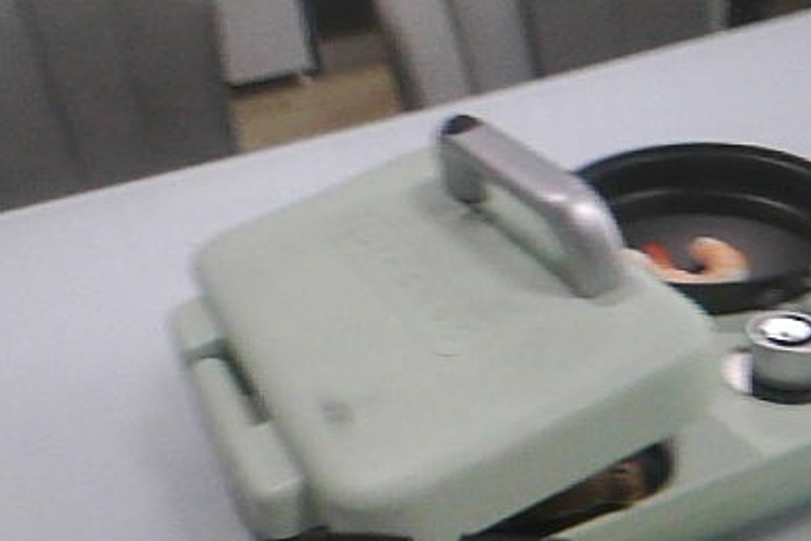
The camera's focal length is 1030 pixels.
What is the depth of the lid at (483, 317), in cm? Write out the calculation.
Physical size ≈ 16.1 cm
Edges: (261, 427), (621, 249)
Size in the image = √((621 − 261)² + (427 − 249)²) = 402 px
Distance = focal length × physical size / size in the image = 1030 × 16.1 / 402 = 41.3 cm
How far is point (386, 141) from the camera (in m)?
0.88
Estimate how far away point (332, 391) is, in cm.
40.2
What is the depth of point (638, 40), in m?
1.40
